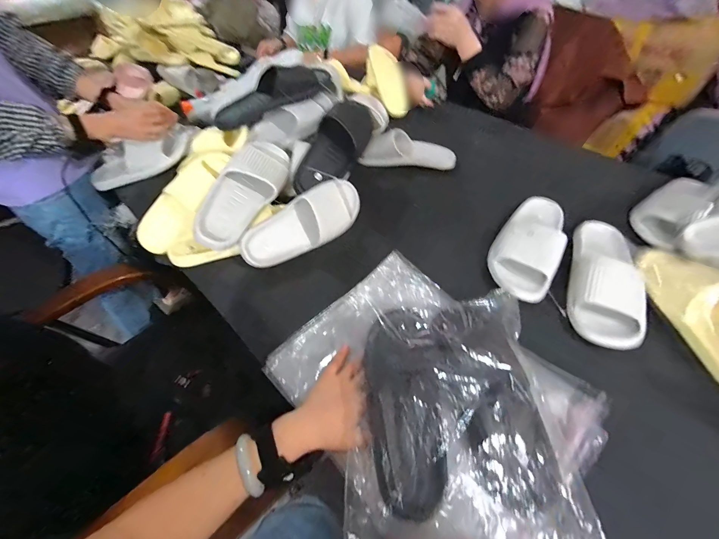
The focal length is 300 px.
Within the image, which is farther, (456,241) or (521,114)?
(521,114)

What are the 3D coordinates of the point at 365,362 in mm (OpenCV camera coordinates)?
(9, 136, 442)

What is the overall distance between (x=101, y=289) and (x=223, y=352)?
0.353 m

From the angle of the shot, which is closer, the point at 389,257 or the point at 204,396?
the point at 389,257

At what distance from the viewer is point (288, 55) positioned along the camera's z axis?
749 millimetres

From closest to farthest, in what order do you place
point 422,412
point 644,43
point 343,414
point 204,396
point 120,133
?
1. point 422,412
2. point 343,414
3. point 120,133
4. point 204,396
5. point 644,43

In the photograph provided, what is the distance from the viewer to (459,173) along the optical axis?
0.787 meters

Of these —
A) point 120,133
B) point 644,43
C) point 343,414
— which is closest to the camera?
point 343,414

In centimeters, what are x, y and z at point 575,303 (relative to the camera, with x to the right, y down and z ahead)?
(36.8, 5.8, 51.5)

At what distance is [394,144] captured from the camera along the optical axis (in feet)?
2.550

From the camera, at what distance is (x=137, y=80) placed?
1218 mm

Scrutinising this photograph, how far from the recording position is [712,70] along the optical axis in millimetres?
1618

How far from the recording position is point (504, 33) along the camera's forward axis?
92.2 centimetres

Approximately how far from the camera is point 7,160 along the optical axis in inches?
24.58

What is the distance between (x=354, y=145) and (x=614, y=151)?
1869mm

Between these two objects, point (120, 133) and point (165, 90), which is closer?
point (120, 133)

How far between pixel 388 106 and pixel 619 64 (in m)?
0.898

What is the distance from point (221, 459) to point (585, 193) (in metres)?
1.069

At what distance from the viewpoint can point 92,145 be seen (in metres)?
0.707

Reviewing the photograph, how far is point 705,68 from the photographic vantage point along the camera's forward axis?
1.624 metres

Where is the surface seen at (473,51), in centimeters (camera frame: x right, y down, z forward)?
(33.2, -63.3, 88.0)

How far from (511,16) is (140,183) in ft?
3.795

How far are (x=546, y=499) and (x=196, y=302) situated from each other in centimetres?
99.8
